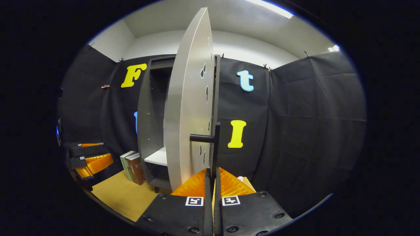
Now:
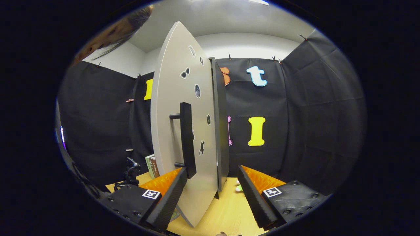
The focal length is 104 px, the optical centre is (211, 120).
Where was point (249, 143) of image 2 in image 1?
[228, 145]
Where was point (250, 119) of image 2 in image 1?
[232, 122]
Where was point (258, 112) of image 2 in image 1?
[240, 115]
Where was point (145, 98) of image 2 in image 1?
[122, 86]
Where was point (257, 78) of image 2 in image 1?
[245, 82]
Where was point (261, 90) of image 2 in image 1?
[246, 95]
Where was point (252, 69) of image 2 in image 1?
[242, 73]
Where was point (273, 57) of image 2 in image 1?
[265, 65]
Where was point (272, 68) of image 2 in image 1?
[261, 75]
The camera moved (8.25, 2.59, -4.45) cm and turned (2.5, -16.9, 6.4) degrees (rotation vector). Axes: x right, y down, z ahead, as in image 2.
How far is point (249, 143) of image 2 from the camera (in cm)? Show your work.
Same point in image 1: (228, 145)
Lens distortion: too large to triangulate
Estimated depth ≈ 75.3 cm
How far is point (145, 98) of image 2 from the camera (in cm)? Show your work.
Same point in image 1: (122, 86)
Lens distortion: too large to triangulate
Estimated depth ≈ 91.5 cm
